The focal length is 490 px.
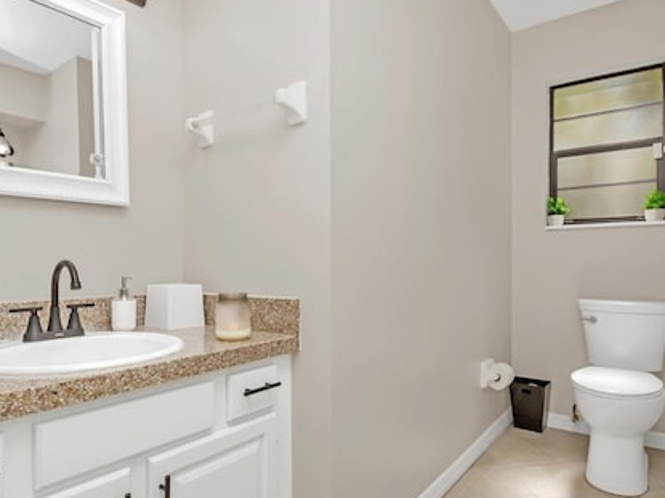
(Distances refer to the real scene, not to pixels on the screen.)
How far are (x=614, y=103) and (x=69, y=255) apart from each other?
2958 millimetres

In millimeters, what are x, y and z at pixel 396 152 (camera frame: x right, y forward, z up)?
(238, 1819, 359)

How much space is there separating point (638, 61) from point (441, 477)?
95.2 inches

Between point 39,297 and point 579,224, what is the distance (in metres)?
2.74

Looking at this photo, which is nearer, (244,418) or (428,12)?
(244,418)

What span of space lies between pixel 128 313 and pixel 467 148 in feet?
5.68

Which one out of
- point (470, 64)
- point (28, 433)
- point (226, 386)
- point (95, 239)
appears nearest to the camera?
point (28, 433)

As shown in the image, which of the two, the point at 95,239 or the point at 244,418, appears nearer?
the point at 244,418

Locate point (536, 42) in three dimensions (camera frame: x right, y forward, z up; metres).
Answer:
(1.25, 3.00, 1.27)

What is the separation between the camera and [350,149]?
1.56m

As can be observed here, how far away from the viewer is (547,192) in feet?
9.69

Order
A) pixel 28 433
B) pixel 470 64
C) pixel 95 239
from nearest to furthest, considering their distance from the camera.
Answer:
pixel 28 433 → pixel 95 239 → pixel 470 64

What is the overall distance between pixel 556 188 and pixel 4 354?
292 cm

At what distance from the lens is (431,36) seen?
6.89ft

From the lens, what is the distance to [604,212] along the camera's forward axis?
2.88m

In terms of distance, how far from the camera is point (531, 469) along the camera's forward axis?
2.37 metres

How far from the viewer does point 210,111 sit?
182 cm

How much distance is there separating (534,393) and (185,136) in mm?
2355

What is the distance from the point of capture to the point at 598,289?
277cm

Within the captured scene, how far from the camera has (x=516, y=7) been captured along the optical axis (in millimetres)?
2816

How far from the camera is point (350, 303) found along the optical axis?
5.06 ft

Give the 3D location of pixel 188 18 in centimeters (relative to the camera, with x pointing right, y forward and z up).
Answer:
(-57, 192, 91)

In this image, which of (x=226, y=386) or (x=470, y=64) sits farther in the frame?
(x=470, y=64)
